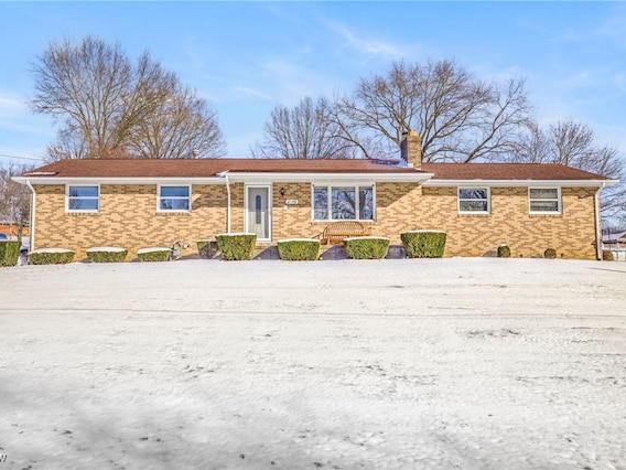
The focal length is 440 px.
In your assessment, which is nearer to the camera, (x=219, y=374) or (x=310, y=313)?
(x=219, y=374)

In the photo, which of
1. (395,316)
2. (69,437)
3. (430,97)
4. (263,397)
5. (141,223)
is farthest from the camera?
(430,97)

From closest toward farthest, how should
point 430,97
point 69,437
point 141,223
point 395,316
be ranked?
1. point 69,437
2. point 395,316
3. point 141,223
4. point 430,97

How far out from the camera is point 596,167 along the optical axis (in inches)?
1380

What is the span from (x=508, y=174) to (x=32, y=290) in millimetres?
16674

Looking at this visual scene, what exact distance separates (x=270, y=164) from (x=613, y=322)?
14850 millimetres

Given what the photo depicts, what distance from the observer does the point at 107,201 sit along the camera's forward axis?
16101mm

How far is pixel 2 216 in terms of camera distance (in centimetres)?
5093

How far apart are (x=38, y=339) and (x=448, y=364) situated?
4.35 metres

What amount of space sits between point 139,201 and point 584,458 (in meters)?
16.0

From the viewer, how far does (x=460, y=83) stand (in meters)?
32.4

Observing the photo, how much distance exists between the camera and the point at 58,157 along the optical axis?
3551 centimetres

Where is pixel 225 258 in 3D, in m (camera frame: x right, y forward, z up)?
(-2.91, 14.58, -0.79)

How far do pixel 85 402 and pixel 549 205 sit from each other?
1836 centimetres

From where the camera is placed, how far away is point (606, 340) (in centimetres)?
497

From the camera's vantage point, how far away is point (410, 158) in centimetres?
1859

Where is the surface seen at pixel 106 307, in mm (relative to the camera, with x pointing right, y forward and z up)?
(-3118, 6566, -1088)

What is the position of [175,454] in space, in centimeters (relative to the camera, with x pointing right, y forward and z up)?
(-76, 243, -122)

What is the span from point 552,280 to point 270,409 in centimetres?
803

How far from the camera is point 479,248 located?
680 inches

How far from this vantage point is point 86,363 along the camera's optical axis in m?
4.00

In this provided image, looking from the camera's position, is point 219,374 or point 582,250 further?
point 582,250
